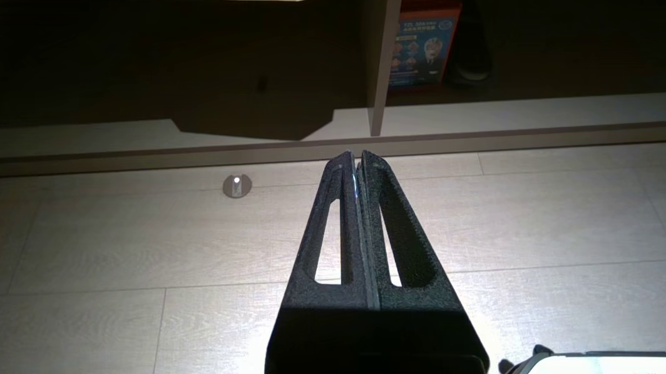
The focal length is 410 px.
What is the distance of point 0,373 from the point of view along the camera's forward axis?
25.73 inches

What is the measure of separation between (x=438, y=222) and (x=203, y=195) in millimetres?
455

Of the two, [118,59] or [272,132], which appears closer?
[272,132]

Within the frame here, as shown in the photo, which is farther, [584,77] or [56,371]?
[584,77]

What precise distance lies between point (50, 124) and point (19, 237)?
0.749 ft

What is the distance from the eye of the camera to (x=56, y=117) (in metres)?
0.808

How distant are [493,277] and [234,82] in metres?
0.627

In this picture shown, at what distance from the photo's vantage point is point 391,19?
1.804 feet

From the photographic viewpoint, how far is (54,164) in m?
0.787

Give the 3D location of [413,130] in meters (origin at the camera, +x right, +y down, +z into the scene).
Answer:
(0.153, -0.109, 0.785)

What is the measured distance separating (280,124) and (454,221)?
1.237 feet

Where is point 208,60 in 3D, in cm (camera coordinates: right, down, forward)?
(-27.1, -27.5, 87.7)

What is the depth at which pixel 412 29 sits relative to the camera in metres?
0.700

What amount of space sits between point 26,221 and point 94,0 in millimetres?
568

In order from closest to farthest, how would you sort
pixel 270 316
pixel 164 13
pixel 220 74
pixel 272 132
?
pixel 270 316, pixel 272 132, pixel 220 74, pixel 164 13

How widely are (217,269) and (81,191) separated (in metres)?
0.339

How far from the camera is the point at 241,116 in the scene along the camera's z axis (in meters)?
0.804

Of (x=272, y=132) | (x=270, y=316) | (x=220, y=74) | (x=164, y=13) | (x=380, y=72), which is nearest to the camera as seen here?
(x=380, y=72)

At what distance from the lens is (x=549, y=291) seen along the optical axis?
713mm

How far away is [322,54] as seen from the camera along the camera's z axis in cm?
88.0

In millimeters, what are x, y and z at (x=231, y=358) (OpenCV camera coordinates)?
(-164, 278, 661)

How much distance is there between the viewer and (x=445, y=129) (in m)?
0.784
